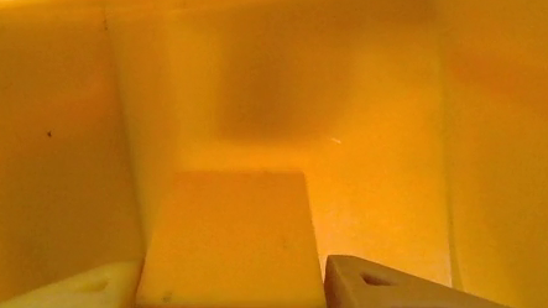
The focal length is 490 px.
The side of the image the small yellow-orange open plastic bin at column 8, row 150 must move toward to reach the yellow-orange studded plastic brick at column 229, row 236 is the right.
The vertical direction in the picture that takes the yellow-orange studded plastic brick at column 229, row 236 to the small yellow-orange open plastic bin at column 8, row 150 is up.
